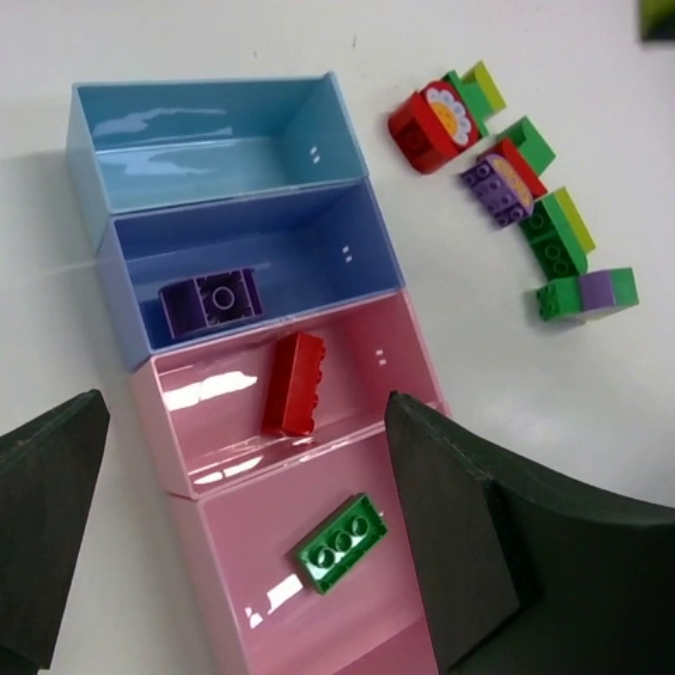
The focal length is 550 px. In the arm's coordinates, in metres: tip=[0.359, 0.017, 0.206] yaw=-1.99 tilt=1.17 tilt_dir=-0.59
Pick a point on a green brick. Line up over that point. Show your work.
Green brick: at (355, 528)
Going straight down, the gripper lands at: (137, 452)
Gap right in the picture ~ 0.143 m
Gap up in the picture ~ -0.048 m
Picture right, in the arm's axes = (cos(yaw), sin(yaw)) = (cos(-1.99), sin(-1.99)) = (-0.407, -0.913)
Picture up, in the arm's axes = (-sin(yaw), cos(yaw)) = (0.913, -0.407)
Move = gap right * picture right + gap up * picture up = 0.143 * (-0.407, -0.913) + (-0.048) * (0.913, -0.407) = (-0.102, -0.111) m
New position = tip + move = (0.359, 0.017) + (-0.102, -0.111) = (0.257, -0.094) m
Distance to move = sqrt((-0.102)**2 + (-0.111)**2) = 0.151 m
Lined up before moving (within 0.02 m)? 0.151 >= 0.02, so no
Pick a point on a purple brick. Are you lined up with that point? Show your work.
Purple brick: at (595, 284)
Going straight down, the gripper lands at: (137, 452)
Gap right in the picture ~ 0.366 m
Gap up in the picture ~ 0.139 m
Picture right, in the arm's axes = (cos(yaw), sin(yaw)) = (cos(-1.99), sin(-1.99)) = (-0.407, -0.913)
Picture up, in the arm's axes = (-sin(yaw), cos(yaw)) = (0.913, -0.407)
Move = gap right * picture right + gap up * picture up = 0.366 * (-0.407, -0.913) + 0.139 * (0.913, -0.407) = (-0.022, -0.391) m
New position = tip + move = (0.359, 0.017) + (-0.022, -0.391) = (0.337, -0.374) m
Distance to move = sqrt((-0.022)**2 + (-0.391)**2) = 0.392 m
Lined up (within 0.02 m)? 0.392 >= 0.02, so no
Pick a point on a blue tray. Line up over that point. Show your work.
Blue tray: at (152, 144)
Going straight down, the gripper lands at: (137, 452)
Gap right in the picture ~ -0.003 m
Gap up in the picture ~ 0.202 m
Picture right, in the arm's axes = (cos(yaw), sin(yaw)) = (cos(-1.99), sin(-1.99)) = (-0.407, -0.913)
Picture up, in the arm's axes = (-sin(yaw), cos(yaw)) = (0.913, -0.407)
Move = gap right * picture right + gap up * picture up = -0.003 * (-0.407, -0.913) + 0.202 * (0.913, -0.407) = (0.186, -0.079) m
New position = tip + move = (0.359, 0.017) + (0.186, -0.079) = (0.545, -0.062) m
Distance to move = sqrt(0.186**2 + (-0.079)**2) = 0.202 m
Lined up before moving (within 0.02 m)? 0.202 >= 0.02, so no
